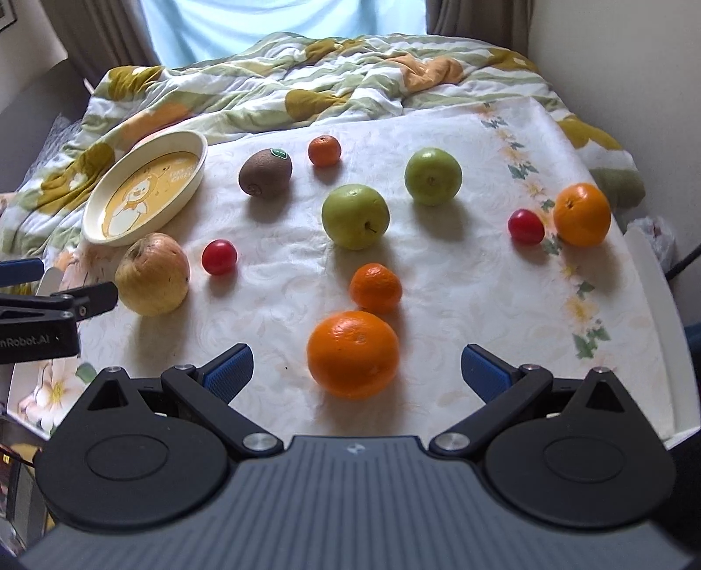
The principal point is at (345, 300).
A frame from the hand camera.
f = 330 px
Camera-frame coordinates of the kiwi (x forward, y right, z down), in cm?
(29.3, -8.3, -9.1)
